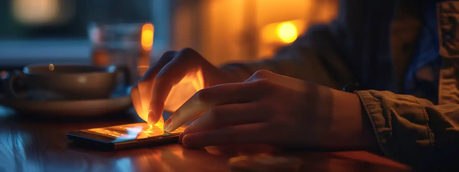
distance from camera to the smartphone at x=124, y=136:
26.1 inches.
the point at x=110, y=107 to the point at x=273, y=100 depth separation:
6.6 inches.
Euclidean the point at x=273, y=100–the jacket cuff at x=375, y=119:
4.2 inches.
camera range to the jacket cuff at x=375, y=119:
26.3 inches.
